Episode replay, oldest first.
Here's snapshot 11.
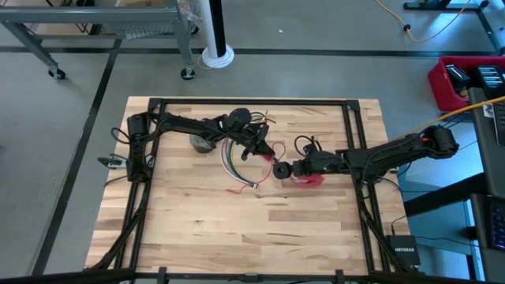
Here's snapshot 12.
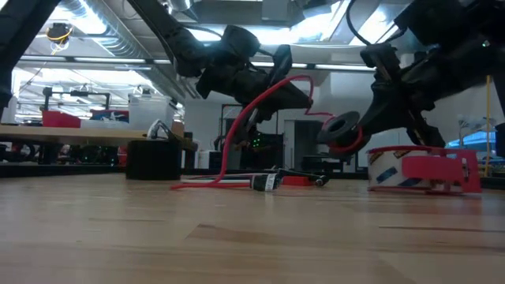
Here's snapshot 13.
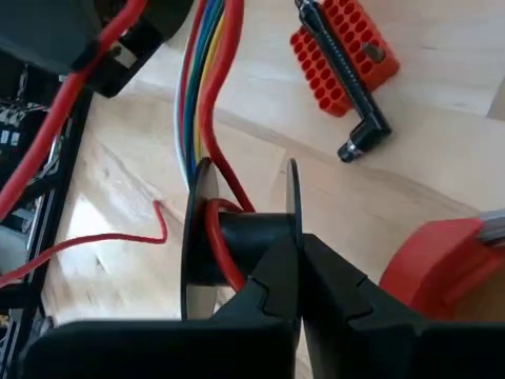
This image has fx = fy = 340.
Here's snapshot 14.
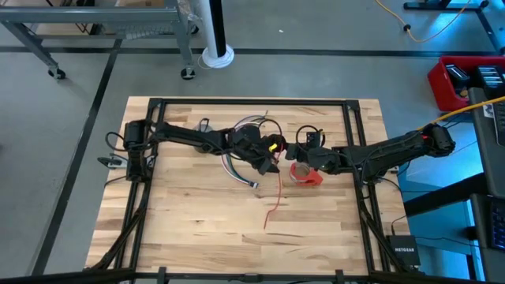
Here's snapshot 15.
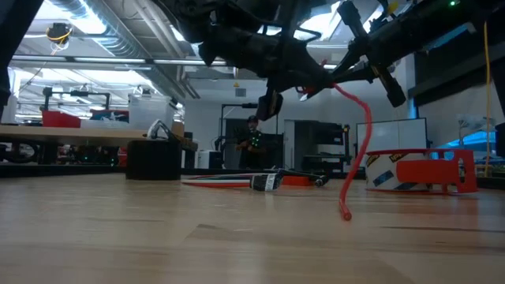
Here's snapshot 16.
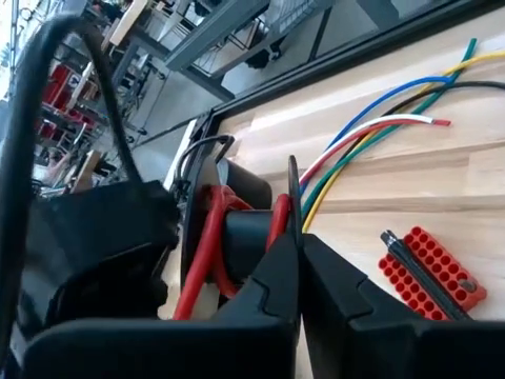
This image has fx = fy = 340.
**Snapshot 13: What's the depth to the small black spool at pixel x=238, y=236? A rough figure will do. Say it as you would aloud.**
eleven centimetres

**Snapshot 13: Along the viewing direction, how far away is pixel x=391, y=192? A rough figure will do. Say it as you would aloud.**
seventeen centimetres

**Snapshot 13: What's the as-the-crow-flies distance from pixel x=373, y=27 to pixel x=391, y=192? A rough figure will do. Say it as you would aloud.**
nine centimetres

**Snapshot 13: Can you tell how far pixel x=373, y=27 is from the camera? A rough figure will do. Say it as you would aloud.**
eighteen centimetres

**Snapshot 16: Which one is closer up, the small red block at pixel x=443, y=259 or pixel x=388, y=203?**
the small red block at pixel x=443, y=259

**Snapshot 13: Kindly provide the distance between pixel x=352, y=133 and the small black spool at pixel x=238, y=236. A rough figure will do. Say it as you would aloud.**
ten centimetres

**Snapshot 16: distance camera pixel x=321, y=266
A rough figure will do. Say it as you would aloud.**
eight centimetres

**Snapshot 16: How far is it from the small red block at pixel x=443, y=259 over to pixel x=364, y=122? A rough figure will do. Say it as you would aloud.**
eighteen centimetres

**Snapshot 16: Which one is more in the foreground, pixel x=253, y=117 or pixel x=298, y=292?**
pixel x=298, y=292

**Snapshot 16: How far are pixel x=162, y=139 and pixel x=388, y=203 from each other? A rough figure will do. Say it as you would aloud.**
three hundred eighty-seven centimetres

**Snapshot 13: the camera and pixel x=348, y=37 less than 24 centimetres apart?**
yes

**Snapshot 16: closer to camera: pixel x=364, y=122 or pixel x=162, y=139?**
pixel x=364, y=122

